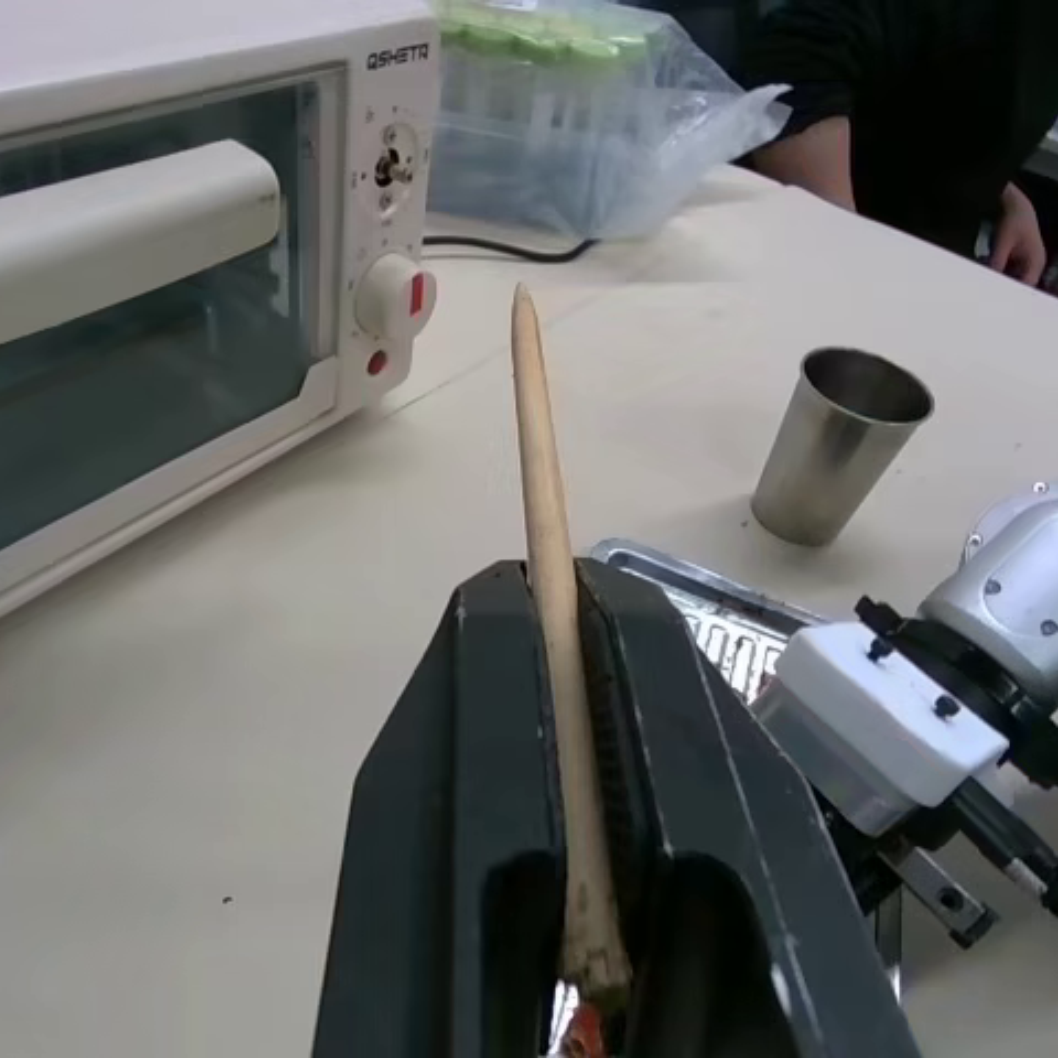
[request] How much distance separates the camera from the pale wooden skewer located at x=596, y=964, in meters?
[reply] approximately 0.063 meters
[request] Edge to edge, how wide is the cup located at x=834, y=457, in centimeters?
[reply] approximately 5.1 centimeters
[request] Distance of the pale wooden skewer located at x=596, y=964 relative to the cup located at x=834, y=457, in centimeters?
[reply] approximately 37.5 centimeters
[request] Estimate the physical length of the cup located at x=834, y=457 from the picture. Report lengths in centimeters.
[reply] approximately 10.0 centimeters
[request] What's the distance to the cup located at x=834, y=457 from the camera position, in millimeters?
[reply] approximately 397 millimeters
